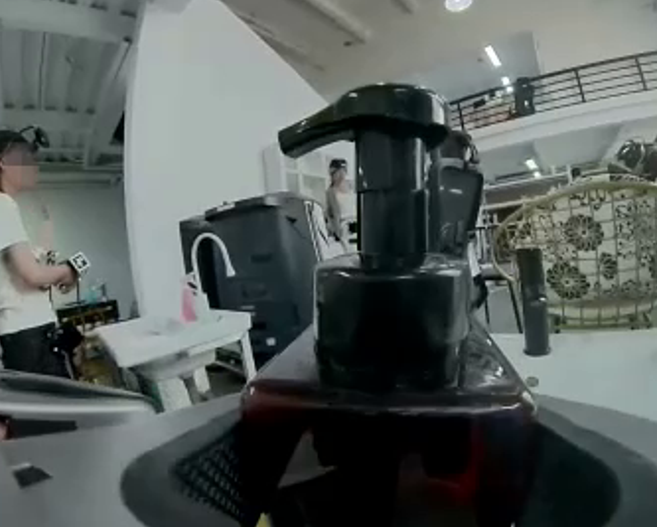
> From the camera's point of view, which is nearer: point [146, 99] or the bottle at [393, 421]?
the bottle at [393, 421]
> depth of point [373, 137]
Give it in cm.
around 8.5 centimeters
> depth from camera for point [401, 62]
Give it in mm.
around 5427 millimeters
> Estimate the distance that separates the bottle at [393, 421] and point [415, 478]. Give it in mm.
around 19 millimeters
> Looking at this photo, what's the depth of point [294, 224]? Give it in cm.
around 168.3 centimeters
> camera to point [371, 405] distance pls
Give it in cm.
around 7.2 centimeters
